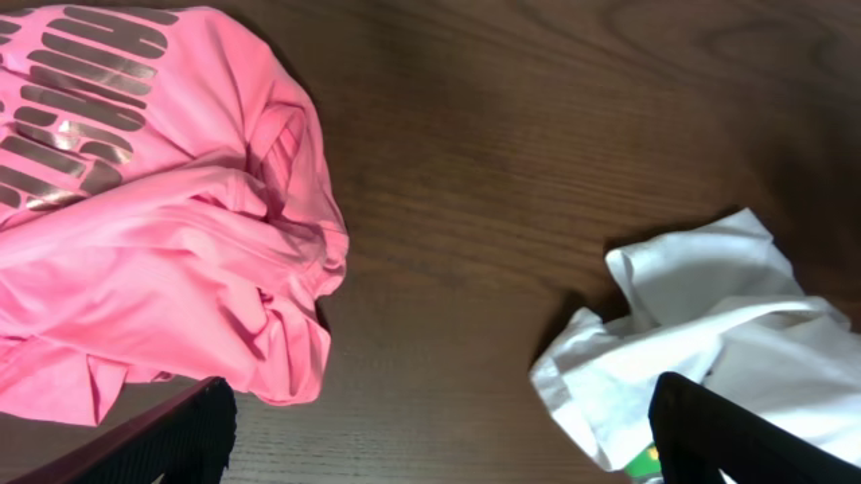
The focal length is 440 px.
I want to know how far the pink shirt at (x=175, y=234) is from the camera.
235 mm

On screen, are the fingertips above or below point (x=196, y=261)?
below

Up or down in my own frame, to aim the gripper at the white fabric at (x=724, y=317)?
down

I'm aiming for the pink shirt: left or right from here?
left

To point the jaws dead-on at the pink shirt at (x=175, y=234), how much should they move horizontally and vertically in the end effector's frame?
left 139 mm, down 27 mm

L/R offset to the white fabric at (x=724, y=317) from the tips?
right 213 mm

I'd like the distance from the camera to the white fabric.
317 mm

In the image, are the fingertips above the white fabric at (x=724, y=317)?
no

